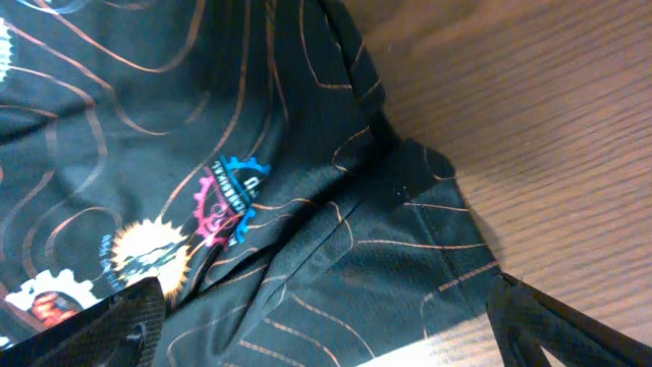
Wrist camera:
Gripper pointing at the black fabric near (211,171) with under 27mm of offset from its axis?
[a] Yes
[b] No
b
What's the forward offset of the black fabric near (211,171) from the fingertips along the tool axis?
[a] 57mm
[b] 85mm
a
